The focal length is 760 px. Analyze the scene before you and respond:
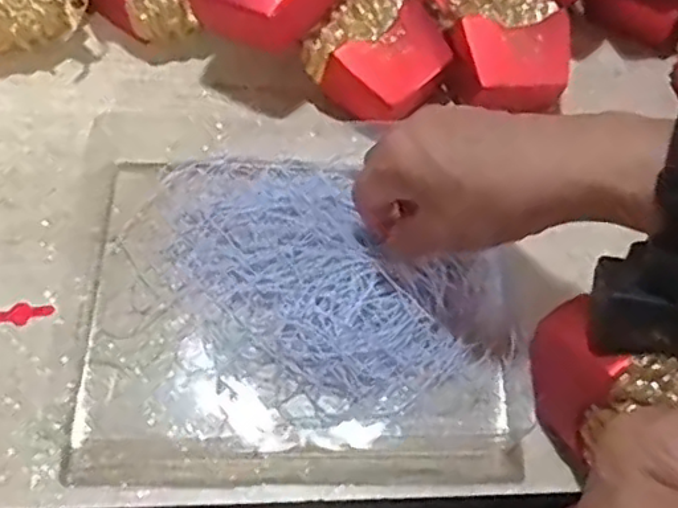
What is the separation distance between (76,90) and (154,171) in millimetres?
77

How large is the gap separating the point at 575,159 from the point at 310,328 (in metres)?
0.151

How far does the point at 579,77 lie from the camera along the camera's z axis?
482mm

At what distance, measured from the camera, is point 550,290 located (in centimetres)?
40.8

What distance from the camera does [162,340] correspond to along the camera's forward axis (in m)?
0.379

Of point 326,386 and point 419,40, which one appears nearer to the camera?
point 326,386

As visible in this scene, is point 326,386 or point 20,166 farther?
point 20,166

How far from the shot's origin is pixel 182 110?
451mm

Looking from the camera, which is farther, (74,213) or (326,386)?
(74,213)

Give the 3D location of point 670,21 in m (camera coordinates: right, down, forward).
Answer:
(0.209, -0.147, 0.475)

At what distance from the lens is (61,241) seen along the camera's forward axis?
15.97 inches

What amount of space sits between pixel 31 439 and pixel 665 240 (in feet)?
0.942

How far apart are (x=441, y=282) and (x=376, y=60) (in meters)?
0.134

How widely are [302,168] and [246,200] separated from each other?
3.6 centimetres

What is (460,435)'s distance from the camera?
1.198 feet

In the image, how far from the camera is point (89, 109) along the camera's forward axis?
450mm

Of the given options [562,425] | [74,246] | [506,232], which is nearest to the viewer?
[506,232]

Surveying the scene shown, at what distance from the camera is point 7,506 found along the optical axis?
13.56 inches

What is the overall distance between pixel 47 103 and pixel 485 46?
0.251m

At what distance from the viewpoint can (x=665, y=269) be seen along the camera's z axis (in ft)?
0.928

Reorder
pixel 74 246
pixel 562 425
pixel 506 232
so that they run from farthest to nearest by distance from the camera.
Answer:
1. pixel 74 246
2. pixel 562 425
3. pixel 506 232

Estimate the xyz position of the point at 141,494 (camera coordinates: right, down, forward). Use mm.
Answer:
(-90, 110, 351)

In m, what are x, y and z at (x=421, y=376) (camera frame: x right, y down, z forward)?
(0.041, 0.060, 0.371)
